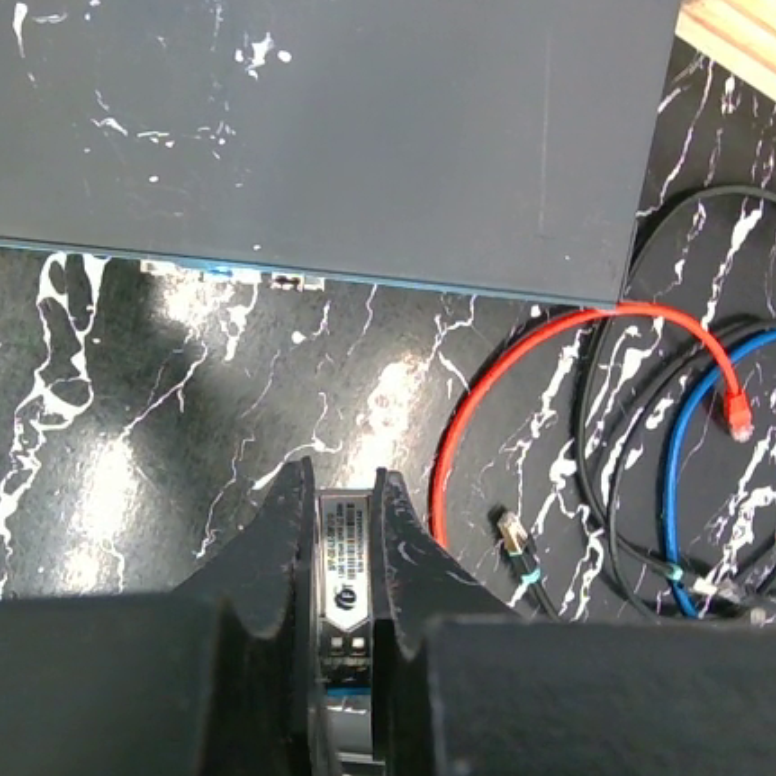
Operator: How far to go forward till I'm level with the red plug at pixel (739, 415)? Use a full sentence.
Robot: Only counting the approach direction, the red plug at pixel (739, 415) is forward of the fingertip plane by 20.3cm.
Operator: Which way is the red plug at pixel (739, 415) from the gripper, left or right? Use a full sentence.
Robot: From the hand's current position, the red plug at pixel (739, 415) is to the right.
